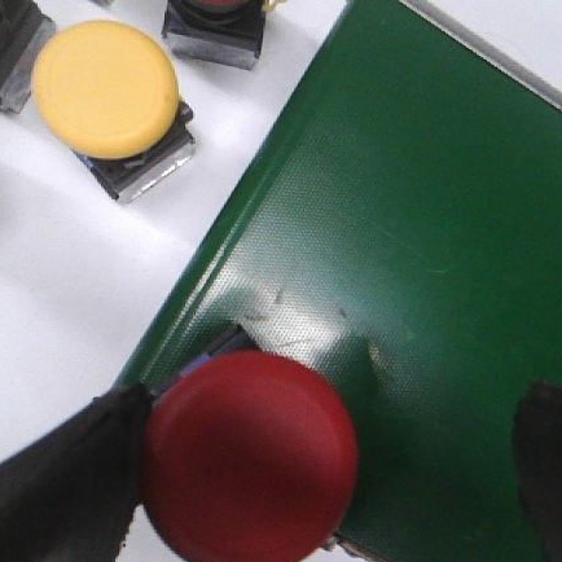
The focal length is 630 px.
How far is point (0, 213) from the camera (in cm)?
24.0
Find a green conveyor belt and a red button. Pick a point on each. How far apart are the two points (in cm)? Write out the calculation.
Green conveyor belt: at (430, 238), depth ~ 19.8 cm
Red button: at (249, 472), depth ~ 11.6 cm
Gap in the image plane ~ 6.6 cm
Depth gap = 19.8 - 11.6 = 8.2 cm
Distance = sqrt(gap in the image plane**2 + depth gap**2) = sqrt(6.6**2 + 8.2**2) = 10.5 cm
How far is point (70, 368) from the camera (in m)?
0.241
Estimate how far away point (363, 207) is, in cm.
19.4
